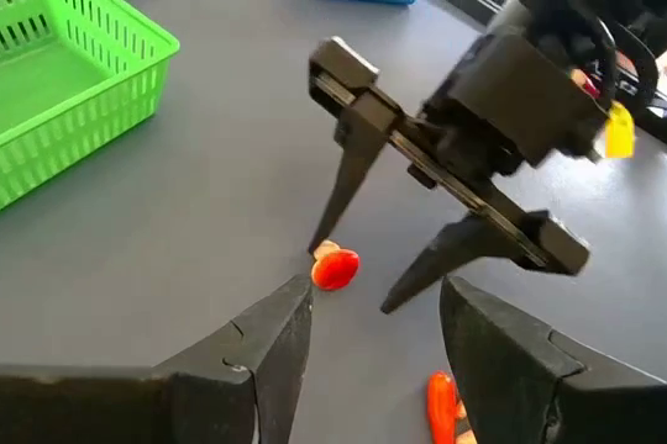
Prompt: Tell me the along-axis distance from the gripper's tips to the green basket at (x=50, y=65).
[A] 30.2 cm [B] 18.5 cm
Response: B

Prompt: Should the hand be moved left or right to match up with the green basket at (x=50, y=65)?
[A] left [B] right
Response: A

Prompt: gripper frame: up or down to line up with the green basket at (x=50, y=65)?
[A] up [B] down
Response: A

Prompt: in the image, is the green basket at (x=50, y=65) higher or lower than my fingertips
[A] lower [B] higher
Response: B

